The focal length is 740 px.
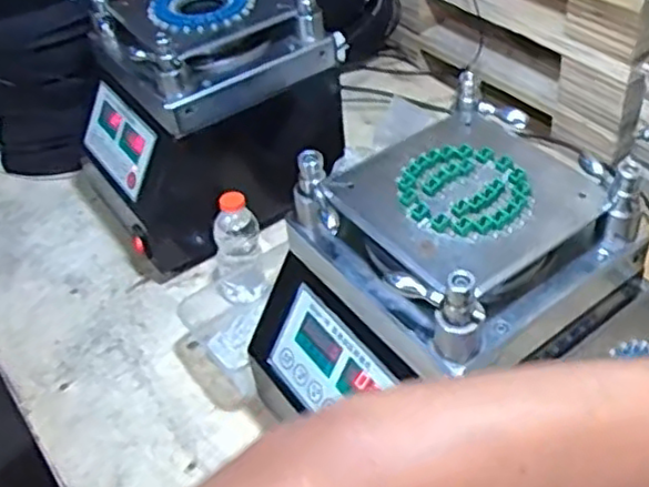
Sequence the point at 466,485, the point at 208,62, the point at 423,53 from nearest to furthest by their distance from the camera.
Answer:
1. the point at 466,485
2. the point at 208,62
3. the point at 423,53

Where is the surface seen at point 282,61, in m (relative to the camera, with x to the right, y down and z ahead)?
(-0.048, -0.209, 0.844)

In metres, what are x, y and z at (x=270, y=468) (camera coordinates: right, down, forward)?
(-0.018, 0.074, 0.249)

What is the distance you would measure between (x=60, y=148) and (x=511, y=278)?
0.75m

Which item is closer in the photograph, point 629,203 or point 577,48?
point 629,203

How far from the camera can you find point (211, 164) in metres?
1.02

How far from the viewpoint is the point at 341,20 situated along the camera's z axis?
118.6cm

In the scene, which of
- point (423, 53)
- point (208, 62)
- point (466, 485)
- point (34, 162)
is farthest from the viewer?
point (423, 53)

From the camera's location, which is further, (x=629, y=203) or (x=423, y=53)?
(x=423, y=53)

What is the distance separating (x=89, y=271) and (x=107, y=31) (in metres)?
0.30

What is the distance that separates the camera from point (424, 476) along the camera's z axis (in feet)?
0.78

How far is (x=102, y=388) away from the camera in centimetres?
83.0

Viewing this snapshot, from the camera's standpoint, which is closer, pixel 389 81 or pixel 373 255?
pixel 373 255

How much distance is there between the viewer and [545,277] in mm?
560

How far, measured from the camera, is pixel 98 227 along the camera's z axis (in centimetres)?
100.9

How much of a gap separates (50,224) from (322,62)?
1.479ft

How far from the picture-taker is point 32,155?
109.1 cm

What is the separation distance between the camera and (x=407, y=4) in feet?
4.40

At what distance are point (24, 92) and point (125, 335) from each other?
407mm

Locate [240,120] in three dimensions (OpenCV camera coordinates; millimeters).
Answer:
(-111, -163, 982)

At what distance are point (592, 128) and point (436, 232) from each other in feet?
2.33

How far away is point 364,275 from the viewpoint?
0.59 metres

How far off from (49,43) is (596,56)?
78.6 cm
